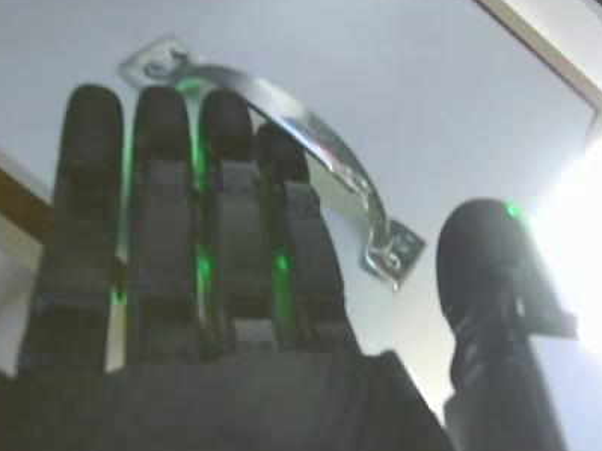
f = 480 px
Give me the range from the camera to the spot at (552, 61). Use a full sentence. Along the camera's viewing axis, the spot at (552, 61) is 29.8 centimeters out.
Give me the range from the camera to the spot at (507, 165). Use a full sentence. Along the camera's viewing axis, the spot at (507, 165) is 27.5 centimeters out.
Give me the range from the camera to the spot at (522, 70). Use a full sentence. Along the camera's viewing axis, the spot at (522, 70) is 29.4 centimeters out.
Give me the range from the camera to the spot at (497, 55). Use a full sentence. Along the camera's viewing axis, the spot at (497, 55) is 29.5 centimeters out.
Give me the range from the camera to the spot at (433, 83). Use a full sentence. Along the camera's viewing axis, the spot at (433, 83) is 28.1 centimeters out.
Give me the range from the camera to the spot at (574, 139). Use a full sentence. Along the camera's viewing axis, the spot at (574, 139) is 28.6 centimeters out.
